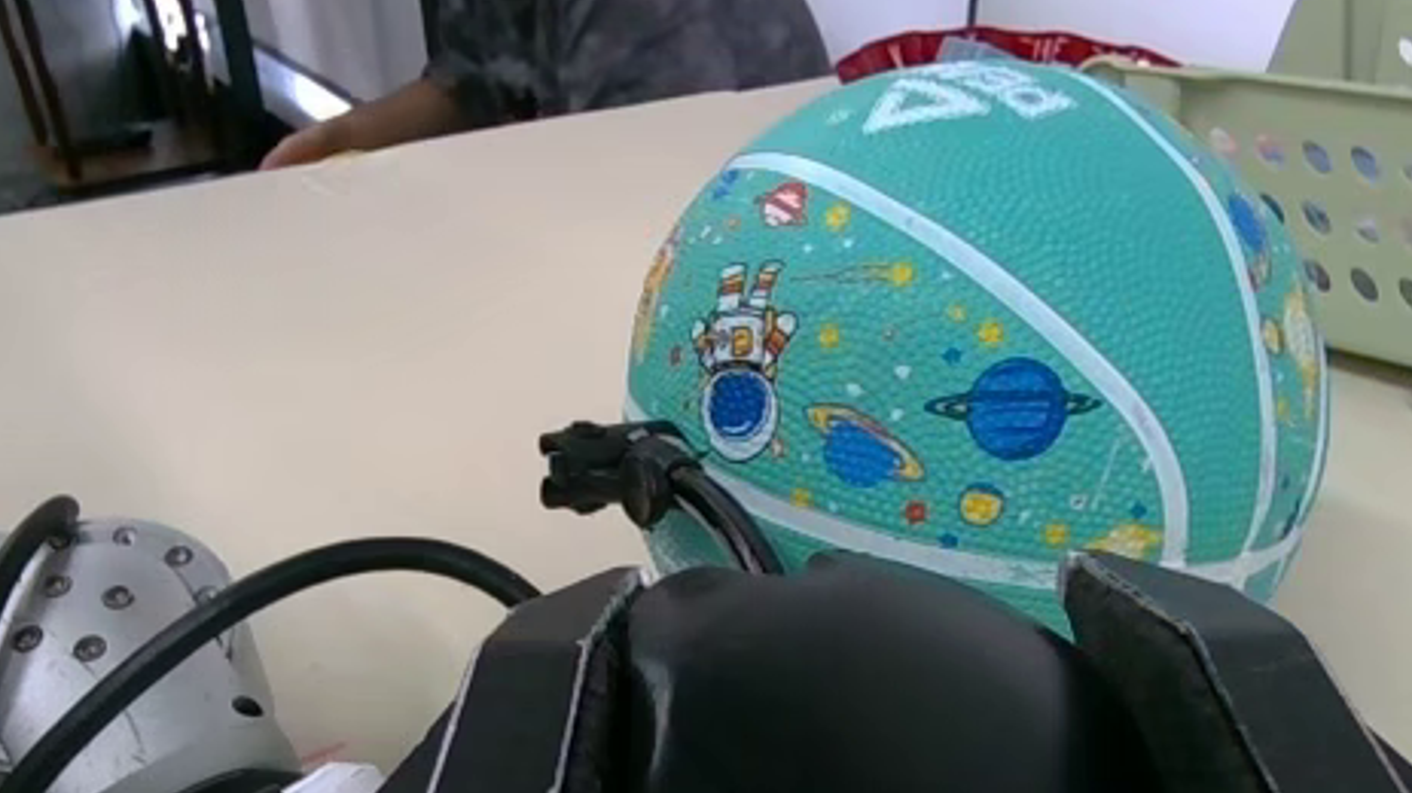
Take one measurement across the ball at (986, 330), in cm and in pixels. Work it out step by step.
Real size: about 16.0 cm
Endpoints: (656, 257), (1326, 405)
Size in pixels = sqrt((1326 - 656)^2 + (405 - 257)^2) = 686 px
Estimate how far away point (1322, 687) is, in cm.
6.7
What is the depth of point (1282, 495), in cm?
25.6
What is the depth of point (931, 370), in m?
0.236
